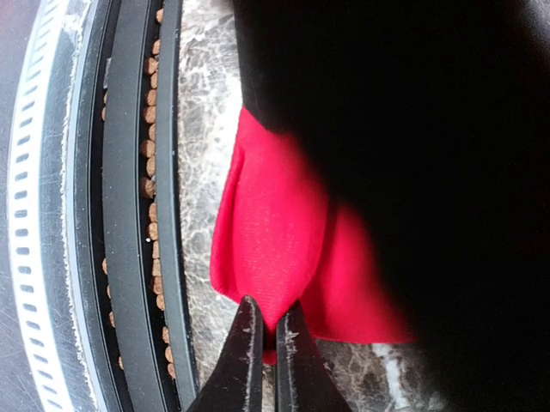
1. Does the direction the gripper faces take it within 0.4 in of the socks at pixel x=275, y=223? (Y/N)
N
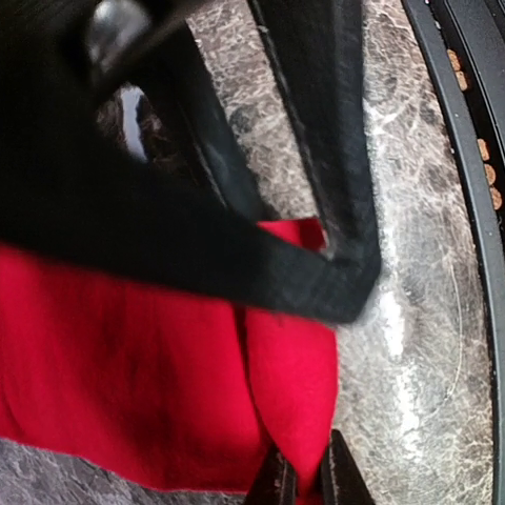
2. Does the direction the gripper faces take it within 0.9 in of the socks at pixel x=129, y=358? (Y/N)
N
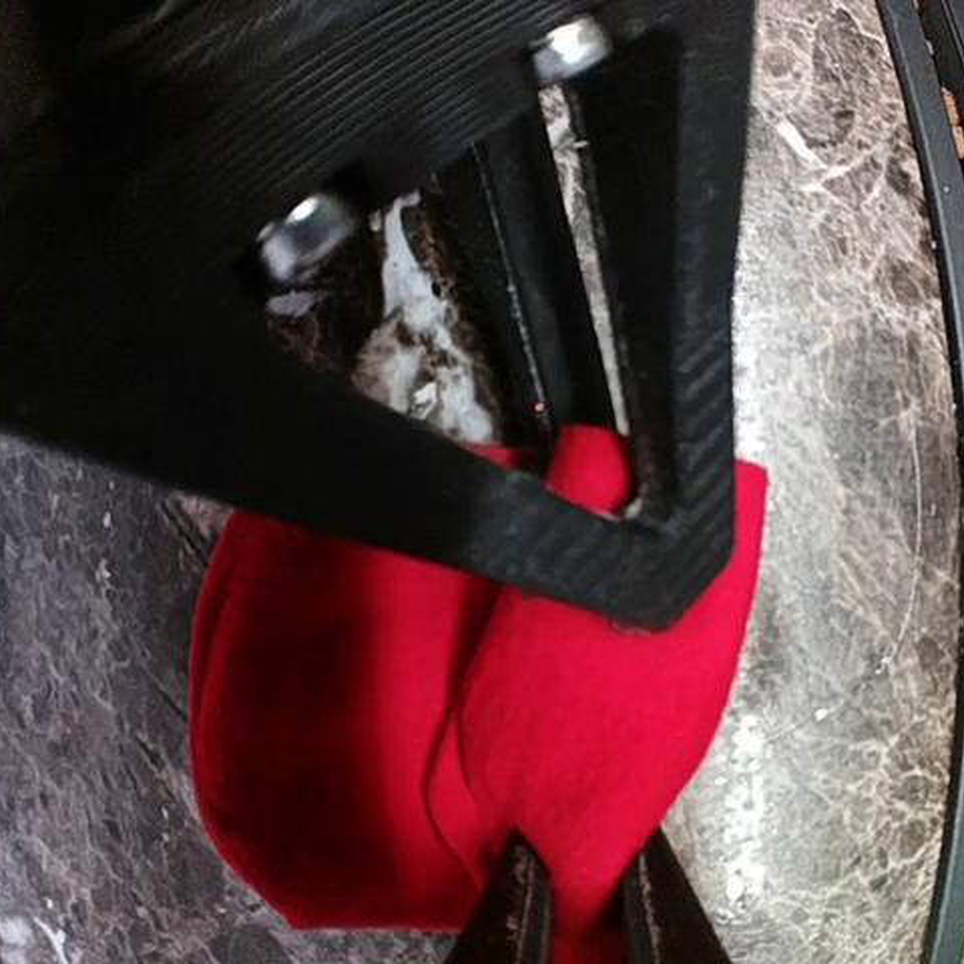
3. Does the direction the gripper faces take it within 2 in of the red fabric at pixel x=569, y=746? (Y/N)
Y
